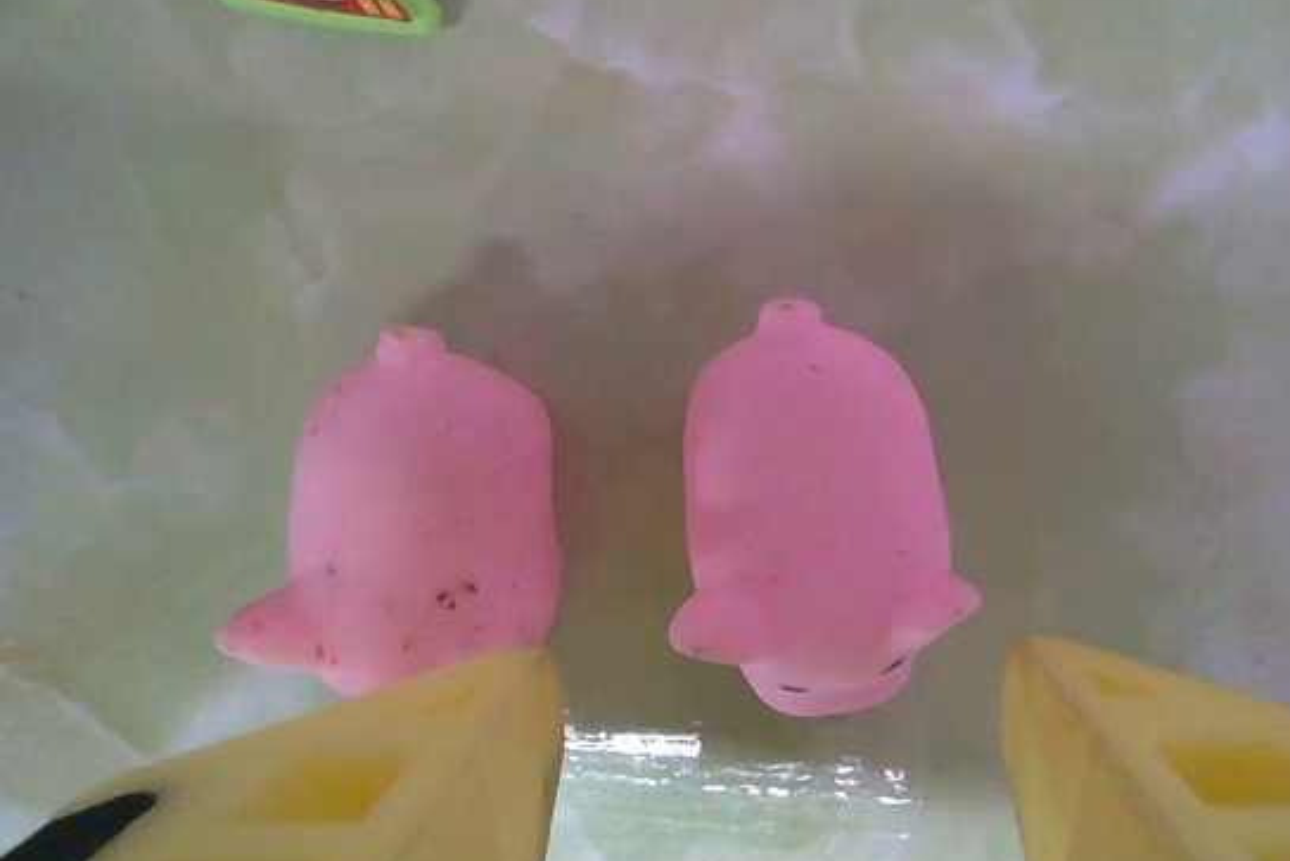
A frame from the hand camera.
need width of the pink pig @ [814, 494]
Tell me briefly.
3.0 cm or so.
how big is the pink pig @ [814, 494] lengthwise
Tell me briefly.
Roughly 4.4 cm.
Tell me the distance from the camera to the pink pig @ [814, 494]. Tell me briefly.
Estimated at 10.0 cm.
